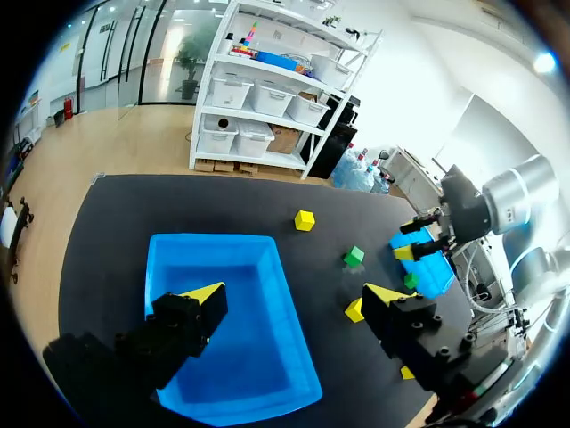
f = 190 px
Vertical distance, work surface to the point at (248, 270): 0 mm
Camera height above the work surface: 274 mm
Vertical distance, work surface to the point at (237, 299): 0 mm
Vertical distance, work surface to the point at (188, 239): 70 mm
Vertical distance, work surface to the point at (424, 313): 230 mm
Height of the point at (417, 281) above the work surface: 25 mm
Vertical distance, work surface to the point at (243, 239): 69 mm
